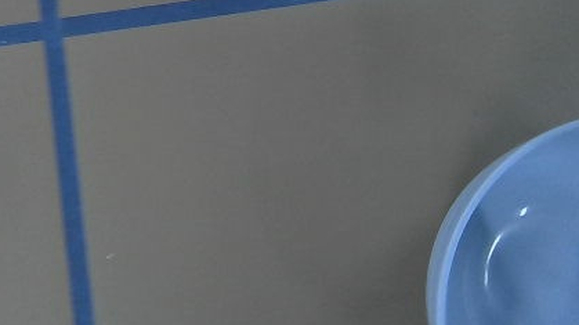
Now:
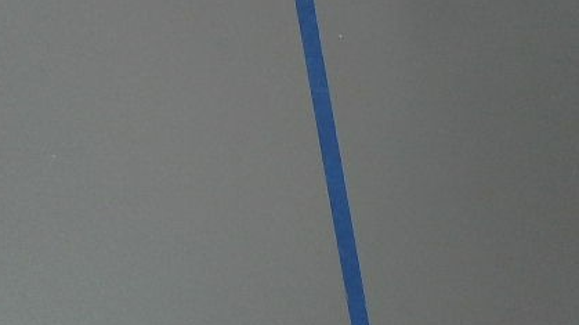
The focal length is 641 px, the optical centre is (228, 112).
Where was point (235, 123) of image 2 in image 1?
out of view
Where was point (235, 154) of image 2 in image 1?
out of view
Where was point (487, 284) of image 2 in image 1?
out of view
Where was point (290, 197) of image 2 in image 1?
out of view
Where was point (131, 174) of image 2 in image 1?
out of view
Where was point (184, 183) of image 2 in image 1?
out of view
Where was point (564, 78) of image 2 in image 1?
out of view
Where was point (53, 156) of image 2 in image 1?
out of view
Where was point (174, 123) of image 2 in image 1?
out of view
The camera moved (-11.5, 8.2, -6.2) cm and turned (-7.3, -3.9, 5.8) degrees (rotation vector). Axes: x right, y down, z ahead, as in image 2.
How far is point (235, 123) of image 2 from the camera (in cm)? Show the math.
In image 1: out of view, so can't triangulate
Depth ~ 35.5 cm
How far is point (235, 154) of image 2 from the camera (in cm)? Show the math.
In image 1: out of view, so can't triangulate
Depth ~ 35.5 cm
